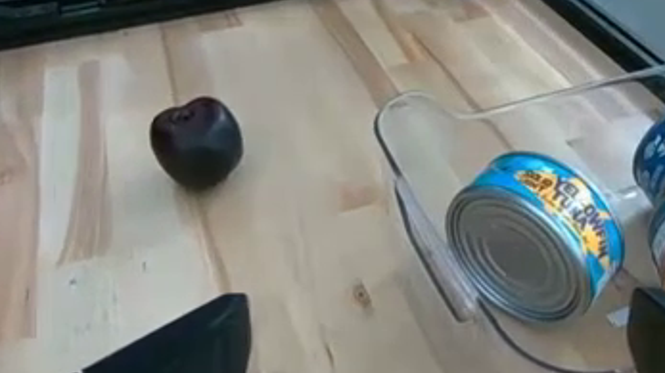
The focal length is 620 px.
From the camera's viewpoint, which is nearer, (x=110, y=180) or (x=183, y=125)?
(x=183, y=125)

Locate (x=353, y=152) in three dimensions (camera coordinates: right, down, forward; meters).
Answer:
(0.016, -0.024, 0.442)

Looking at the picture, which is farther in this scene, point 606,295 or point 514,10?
point 514,10

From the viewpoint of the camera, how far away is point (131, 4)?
1.936ft

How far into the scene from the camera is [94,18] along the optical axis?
587 millimetres

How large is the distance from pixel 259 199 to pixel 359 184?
0.066 meters

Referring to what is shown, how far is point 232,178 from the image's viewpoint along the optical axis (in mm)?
430

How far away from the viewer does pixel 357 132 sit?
1.499 ft

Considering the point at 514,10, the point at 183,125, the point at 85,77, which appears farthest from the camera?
the point at 514,10

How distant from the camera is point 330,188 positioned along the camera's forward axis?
415 millimetres

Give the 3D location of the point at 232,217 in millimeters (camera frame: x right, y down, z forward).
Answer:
(-62, 20, 401)

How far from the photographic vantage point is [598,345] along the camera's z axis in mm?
309

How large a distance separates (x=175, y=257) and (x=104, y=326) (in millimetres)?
56

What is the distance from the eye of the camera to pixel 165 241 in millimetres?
390

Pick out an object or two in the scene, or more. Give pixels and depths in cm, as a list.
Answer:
- dark plum (198, 142): 39.3 cm

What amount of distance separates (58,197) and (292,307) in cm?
18.7

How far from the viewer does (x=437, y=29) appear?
562 mm

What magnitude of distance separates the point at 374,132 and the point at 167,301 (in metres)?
0.188
